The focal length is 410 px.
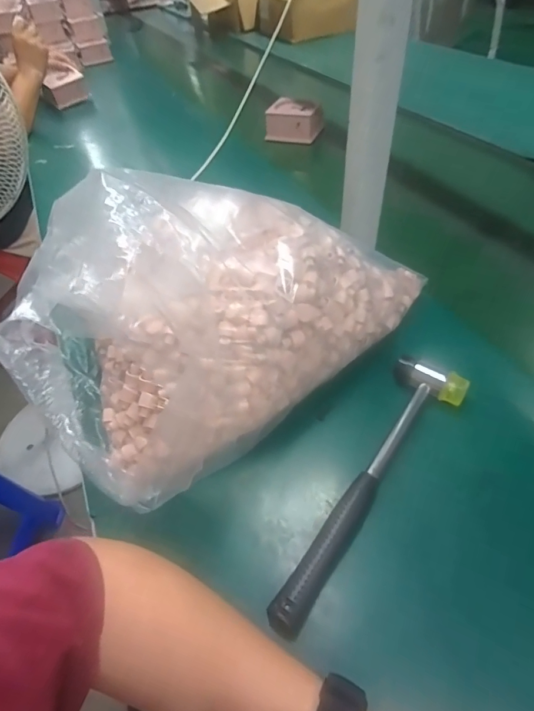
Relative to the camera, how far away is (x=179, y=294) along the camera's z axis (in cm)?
35.4

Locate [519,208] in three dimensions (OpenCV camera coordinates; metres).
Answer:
(0.487, -0.285, 0.795)

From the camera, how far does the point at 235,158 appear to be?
1425 mm

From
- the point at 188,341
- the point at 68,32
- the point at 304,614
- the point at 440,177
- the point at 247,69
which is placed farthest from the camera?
the point at 247,69

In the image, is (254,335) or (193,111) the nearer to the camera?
(254,335)

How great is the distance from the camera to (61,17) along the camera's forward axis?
4.862 feet

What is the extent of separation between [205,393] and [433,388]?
0.221m

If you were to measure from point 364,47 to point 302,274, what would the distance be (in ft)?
0.817

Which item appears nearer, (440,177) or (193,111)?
(440,177)

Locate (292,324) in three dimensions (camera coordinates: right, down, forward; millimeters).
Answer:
(22, -26, 349)

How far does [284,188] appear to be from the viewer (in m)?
1.500

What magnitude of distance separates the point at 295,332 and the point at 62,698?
0.903 feet

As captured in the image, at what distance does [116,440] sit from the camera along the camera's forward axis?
0.381 metres

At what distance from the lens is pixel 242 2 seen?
158.5cm

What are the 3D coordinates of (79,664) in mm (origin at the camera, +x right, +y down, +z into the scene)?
(-101, 167, 221)

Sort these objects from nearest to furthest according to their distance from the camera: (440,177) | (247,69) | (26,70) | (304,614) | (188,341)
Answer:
1. (304,614)
2. (188,341)
3. (440,177)
4. (26,70)
5. (247,69)

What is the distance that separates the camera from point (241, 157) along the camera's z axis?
1431 mm

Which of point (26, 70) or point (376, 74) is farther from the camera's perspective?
point (26, 70)

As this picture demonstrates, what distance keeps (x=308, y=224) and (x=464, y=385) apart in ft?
0.720

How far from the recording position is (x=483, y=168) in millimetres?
797

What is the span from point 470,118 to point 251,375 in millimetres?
779

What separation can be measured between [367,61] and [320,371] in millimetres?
318

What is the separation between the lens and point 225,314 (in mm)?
348
